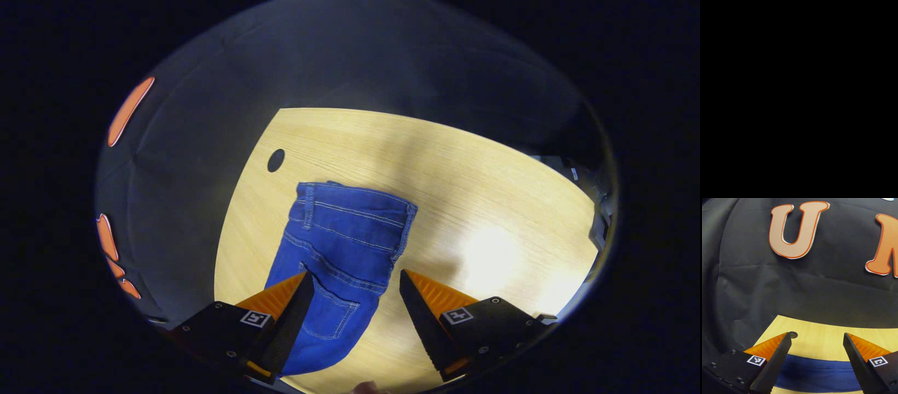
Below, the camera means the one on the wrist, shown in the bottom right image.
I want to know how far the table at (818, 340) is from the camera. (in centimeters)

50.1 cm

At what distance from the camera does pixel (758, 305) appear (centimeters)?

66.0 cm

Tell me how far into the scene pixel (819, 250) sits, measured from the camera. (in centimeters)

38.1 cm

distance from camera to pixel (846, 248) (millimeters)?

346 mm

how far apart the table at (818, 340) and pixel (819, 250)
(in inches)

19.2 in

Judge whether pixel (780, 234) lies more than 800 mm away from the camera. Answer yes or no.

No

